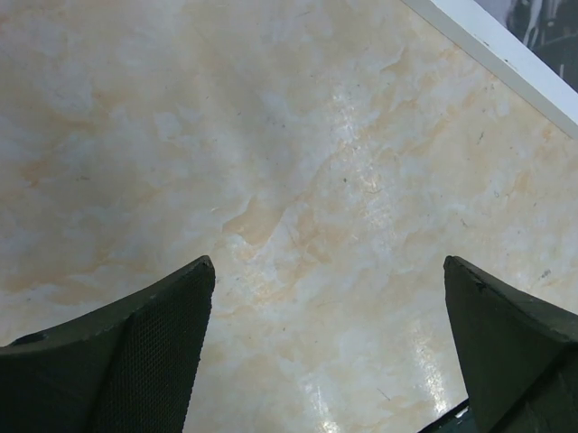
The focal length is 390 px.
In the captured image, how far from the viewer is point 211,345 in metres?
0.272

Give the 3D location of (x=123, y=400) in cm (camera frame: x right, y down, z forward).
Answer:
(-3.6, 4.0, 8.8)

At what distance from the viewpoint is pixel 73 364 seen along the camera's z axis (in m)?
0.071

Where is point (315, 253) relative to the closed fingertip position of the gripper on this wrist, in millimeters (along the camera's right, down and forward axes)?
(4, 7, 130)

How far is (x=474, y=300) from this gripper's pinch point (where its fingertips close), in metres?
0.055

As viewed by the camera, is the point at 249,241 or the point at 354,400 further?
the point at 354,400

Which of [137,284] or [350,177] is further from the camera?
[350,177]

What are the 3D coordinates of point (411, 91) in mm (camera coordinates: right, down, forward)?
(88, -90, 273)

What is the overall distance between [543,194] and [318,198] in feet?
0.701

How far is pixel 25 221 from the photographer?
22.9cm

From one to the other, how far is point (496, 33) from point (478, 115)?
5.9 cm

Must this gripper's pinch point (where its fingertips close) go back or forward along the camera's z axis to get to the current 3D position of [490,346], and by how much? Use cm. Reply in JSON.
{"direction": "back", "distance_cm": 4.9}

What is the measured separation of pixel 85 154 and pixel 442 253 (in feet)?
0.851

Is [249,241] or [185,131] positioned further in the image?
[249,241]

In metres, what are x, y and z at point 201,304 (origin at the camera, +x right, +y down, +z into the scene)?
(-0.029, 0.030, 0.137)

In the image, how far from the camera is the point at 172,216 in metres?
0.249

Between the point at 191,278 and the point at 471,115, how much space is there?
258 mm

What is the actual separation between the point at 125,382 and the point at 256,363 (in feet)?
0.683

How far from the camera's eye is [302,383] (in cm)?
29.8

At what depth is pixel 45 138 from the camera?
22.4 cm

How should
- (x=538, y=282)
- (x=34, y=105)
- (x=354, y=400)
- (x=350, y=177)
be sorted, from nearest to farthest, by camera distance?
(x=34, y=105)
(x=350, y=177)
(x=354, y=400)
(x=538, y=282)

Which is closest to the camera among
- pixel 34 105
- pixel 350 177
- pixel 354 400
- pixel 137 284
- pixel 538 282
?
pixel 34 105

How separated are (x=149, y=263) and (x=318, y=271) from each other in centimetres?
11.2

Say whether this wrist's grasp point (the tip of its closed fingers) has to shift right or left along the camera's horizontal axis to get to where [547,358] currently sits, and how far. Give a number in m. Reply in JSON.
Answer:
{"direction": "right", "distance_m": 0.036}

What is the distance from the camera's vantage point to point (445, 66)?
276 mm

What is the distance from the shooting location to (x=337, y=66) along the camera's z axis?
0.840ft

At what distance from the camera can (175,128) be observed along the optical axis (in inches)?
9.42
